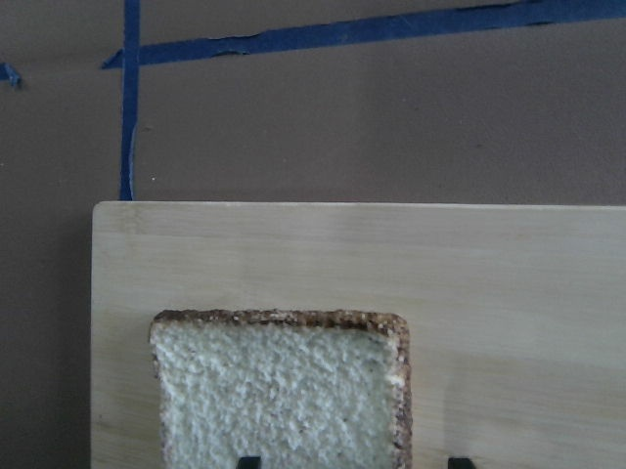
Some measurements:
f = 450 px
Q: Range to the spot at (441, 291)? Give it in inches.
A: about 7 inches
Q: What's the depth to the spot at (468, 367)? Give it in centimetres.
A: about 17 centimetres
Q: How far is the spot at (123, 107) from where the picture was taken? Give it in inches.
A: about 9 inches
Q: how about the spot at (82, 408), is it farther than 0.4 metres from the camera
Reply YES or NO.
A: NO
